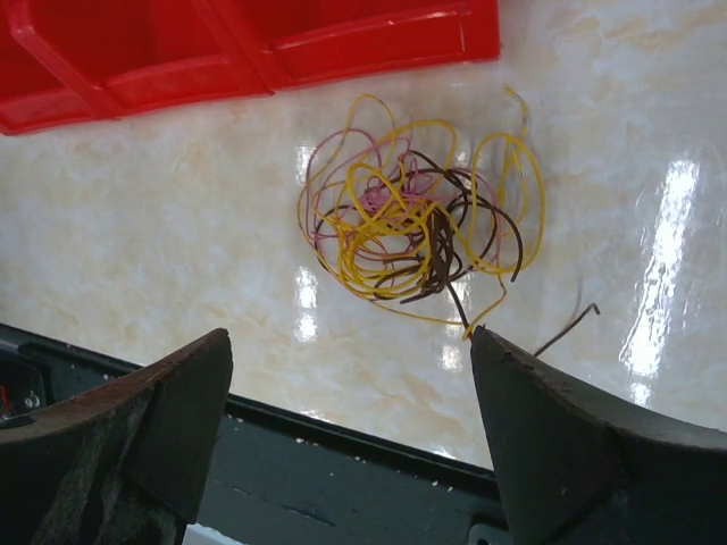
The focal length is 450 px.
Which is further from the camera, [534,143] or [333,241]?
[333,241]

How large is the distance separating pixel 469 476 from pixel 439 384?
65mm

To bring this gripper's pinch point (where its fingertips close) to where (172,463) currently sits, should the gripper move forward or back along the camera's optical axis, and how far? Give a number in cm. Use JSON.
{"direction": "back", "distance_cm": 5.0}

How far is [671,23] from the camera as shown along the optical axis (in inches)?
7.53

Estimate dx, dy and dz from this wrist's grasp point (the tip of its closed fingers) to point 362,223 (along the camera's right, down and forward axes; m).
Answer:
(0.003, -0.051, 0.114)

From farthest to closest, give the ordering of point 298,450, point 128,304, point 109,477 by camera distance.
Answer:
point 128,304
point 298,450
point 109,477

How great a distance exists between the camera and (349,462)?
0.312 m

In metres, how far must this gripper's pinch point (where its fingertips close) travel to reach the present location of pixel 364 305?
0.132

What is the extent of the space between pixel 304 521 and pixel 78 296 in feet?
0.896

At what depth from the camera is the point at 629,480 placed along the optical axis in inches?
2.52

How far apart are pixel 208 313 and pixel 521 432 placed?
27.7 cm

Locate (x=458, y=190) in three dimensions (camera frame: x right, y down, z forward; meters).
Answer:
(0.052, -0.047, 0.242)

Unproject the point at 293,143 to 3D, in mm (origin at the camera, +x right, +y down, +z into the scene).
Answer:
(-43, -82, 275)

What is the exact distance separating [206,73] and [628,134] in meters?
0.217

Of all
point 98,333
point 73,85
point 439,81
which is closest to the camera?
point 439,81

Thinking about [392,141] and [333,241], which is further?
[333,241]

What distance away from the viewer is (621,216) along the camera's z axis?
215 millimetres

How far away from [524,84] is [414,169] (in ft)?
0.228

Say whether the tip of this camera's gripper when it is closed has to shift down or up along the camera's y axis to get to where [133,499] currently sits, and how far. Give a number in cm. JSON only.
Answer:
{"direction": "down", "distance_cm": 2.1}

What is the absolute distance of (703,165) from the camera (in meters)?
0.198

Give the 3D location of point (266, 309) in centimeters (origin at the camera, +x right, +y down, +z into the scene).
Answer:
(-6.8, 2.3, 31.2)

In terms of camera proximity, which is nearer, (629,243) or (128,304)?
(629,243)

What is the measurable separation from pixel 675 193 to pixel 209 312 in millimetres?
298

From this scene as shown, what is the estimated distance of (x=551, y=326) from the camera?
0.240 meters

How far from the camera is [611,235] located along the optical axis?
0.218 m

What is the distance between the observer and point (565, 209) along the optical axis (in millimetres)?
224

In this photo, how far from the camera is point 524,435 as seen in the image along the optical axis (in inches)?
4.06
